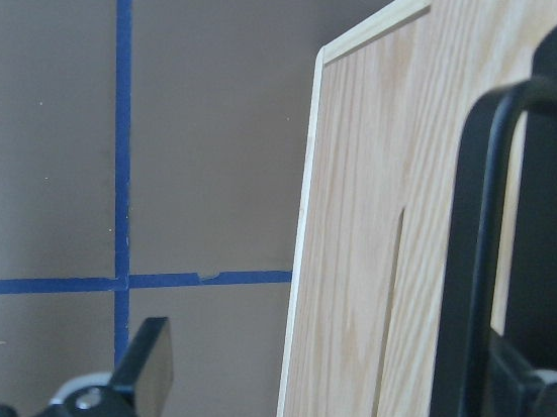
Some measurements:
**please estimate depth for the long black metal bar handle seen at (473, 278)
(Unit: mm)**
122 mm

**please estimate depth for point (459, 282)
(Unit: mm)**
126 mm

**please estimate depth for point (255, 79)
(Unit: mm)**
350 mm

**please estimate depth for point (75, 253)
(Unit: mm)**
325 mm

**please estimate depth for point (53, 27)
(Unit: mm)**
308 mm

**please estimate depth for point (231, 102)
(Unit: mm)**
347 mm

